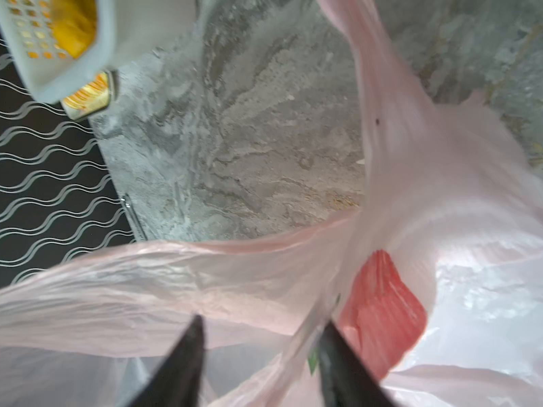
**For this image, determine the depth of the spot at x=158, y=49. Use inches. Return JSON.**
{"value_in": 10.2}

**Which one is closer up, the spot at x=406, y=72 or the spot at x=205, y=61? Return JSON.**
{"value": "spot at x=406, y=72"}

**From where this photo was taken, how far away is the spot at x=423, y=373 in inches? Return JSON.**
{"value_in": 6.6}

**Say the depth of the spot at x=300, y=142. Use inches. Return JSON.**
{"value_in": 8.0}

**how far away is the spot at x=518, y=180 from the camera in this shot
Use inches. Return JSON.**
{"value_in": 5.2}

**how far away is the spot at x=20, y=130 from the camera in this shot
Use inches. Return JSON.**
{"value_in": 16.2}

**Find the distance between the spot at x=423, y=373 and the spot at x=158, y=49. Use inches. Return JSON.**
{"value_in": 15.1}

